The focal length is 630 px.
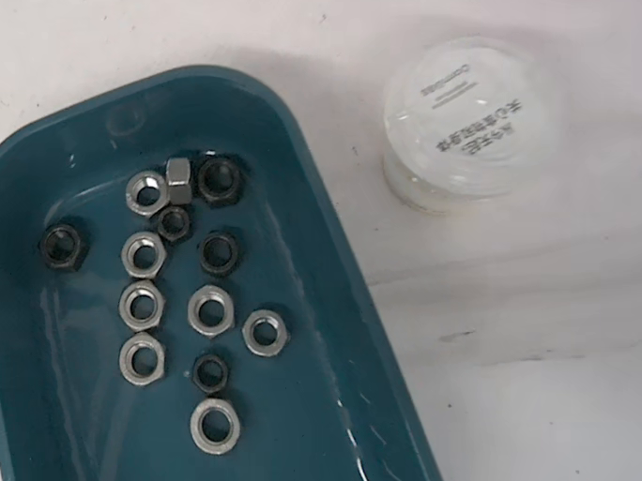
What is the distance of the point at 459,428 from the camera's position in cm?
32.9

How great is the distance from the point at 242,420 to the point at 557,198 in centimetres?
18.8

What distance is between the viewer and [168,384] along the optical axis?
316mm

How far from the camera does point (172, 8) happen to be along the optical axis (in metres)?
0.375

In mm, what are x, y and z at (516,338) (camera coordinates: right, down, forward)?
(85, 42, 342)

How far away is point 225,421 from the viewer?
1.031 ft

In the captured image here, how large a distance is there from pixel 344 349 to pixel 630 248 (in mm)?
146

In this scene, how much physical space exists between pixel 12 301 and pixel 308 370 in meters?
0.151

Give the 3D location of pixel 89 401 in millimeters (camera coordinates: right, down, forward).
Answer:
(-119, 78, 310)

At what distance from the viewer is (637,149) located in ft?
1.219

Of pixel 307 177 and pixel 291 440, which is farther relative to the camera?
pixel 291 440

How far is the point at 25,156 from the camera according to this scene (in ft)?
0.934

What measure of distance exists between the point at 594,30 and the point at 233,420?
27.2 centimetres

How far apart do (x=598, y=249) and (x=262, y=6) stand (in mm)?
211

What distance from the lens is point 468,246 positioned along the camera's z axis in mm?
352

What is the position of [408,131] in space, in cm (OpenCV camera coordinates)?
(3.5, -4.6, 30.6)

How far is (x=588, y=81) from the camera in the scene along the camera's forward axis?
14.96 inches

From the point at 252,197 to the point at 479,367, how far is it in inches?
5.18

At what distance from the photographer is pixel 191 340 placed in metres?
0.323
